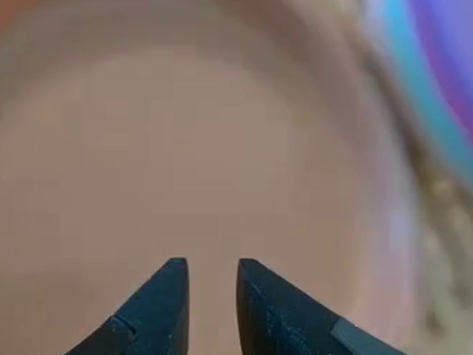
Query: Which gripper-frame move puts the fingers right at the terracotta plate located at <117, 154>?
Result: left: 3.1 cm, up: 1.5 cm and forward: 6.2 cm
